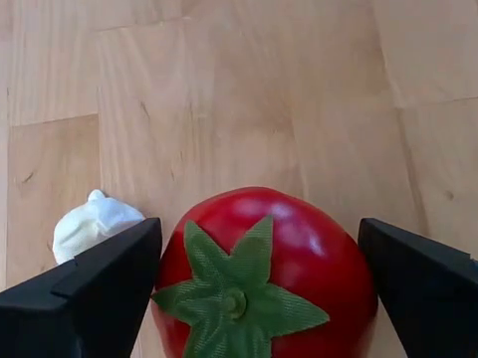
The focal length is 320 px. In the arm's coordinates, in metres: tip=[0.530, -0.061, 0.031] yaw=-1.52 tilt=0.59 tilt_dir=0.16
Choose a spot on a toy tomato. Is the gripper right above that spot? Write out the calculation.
Toy tomato: at (265, 273)
Going straight down, the gripper lands at: (262, 238)
Gap right in the picture: about 0.000 m
Gap up in the picture: about -0.011 m
Picture right, in the arm's axes = (cos(yaw), sin(yaw)) = (cos(-1.52), sin(-1.52)) = (0.051, -0.999)
Picture up, in the arm's axes = (-sin(yaw), cos(yaw)) = (0.999, 0.051)
Move = gap right * picture right + gap up * picture up = 0.000 * (0.051, -0.999) + (-0.011) * (0.999, 0.051) = (-0.011, -0.001) m
Goal = tip + move = (0.530, -0.061) + (-0.011, -0.001) = (0.519, -0.062) m
Length of the move = sqrt((-0.011)^2 + (-0.001)^2) = 0.011 m
Lined up (within 0.02 m)? 0.011 < 0.02, so yes
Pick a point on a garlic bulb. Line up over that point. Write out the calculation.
Garlic bulb: at (93, 225)
Going straight down, the gripper lands at: (262, 238)
Gap right in the picture: about -0.060 m
Gap up in the picture: about 0.004 m
Picture right, in the arm's axes = (cos(yaw), sin(yaw)) = (cos(-1.52), sin(-1.52)) = (0.051, -0.999)
Picture up, in the arm's axes = (-sin(yaw), cos(yaw)) = (0.999, 0.051)
Move = gap right * picture right + gap up * picture up = -0.060 * (0.051, -0.999) + 0.004 * (0.999, 0.051) = (0.001, 0.060) m
Goal = tip + move = (0.530, -0.061) + (0.001, 0.060) = (0.531, -0.001) m
Length of the move = sqrt(0.001^2 + 0.060^2) = 0.060 m
Lined up before the move (within 0.02 m)? 0.060 >= 0.02, so no
